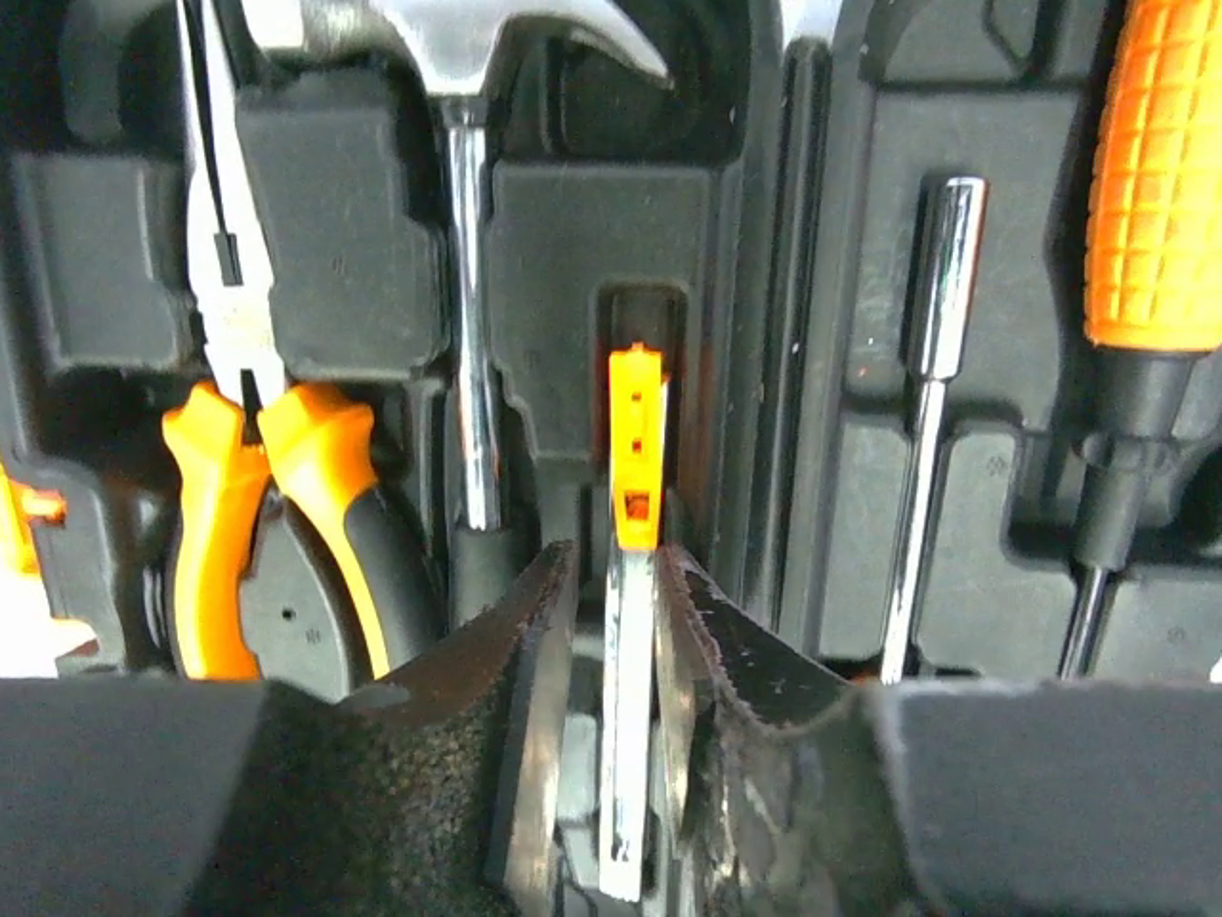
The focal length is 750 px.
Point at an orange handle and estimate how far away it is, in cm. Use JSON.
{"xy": [1156, 195], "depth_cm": 11.6}
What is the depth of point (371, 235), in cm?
13.4
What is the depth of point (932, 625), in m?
0.148
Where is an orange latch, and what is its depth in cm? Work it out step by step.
Pixel: (638, 383)
Opposite edges: (637, 344), (637, 549)
Span in the image = 549 - 344 = 205 px
Physical span ≈ 3.8 cm
Distance = focal length * physical span / span in the image = 750 * 3.8 / 205 = 13.9 cm
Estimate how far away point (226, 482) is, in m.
0.151
